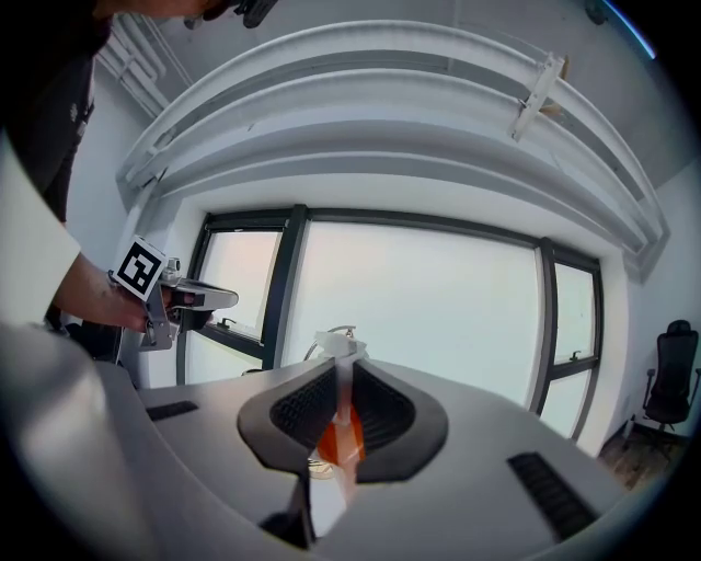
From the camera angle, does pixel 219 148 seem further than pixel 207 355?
No

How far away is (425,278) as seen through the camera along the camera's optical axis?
0.859 meters

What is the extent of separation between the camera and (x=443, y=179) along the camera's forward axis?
1.943 feet

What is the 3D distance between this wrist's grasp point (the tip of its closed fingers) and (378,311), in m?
0.778

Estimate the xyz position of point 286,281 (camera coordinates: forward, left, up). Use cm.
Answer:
(87.2, 34.5, -1.3)

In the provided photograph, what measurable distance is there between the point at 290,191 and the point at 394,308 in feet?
2.815

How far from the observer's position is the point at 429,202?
0.755 m

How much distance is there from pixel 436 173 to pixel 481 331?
847 mm

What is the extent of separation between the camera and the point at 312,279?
941 mm

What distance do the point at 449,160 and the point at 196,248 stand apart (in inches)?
72.00

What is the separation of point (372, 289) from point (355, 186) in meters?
0.536

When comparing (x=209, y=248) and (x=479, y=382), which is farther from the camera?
(x=209, y=248)

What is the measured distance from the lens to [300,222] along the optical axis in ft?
3.091

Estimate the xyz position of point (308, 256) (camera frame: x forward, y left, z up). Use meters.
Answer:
(0.974, 0.247, 0.131)

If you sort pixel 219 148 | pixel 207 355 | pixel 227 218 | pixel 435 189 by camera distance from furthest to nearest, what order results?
pixel 227 218 → pixel 207 355 → pixel 219 148 → pixel 435 189

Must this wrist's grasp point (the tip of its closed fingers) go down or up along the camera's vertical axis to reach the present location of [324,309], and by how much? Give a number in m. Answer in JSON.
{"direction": "down", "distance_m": 0.117}

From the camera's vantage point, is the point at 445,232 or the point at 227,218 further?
the point at 227,218

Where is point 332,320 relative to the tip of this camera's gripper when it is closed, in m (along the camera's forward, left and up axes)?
(0.773, 0.085, -0.174)

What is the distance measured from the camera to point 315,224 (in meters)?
1.015

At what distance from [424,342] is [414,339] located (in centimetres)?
5.7

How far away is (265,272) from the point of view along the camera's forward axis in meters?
0.982

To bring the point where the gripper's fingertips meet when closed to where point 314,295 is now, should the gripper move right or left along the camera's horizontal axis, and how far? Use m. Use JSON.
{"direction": "left", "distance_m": 0.189}

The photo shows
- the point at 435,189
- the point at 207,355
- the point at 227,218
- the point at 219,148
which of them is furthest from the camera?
the point at 227,218

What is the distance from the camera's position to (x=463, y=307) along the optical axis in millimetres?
798

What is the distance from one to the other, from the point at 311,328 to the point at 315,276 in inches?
11.52

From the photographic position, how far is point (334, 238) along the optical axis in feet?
3.206

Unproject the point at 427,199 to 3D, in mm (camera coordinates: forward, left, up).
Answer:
(744, -395, 398)
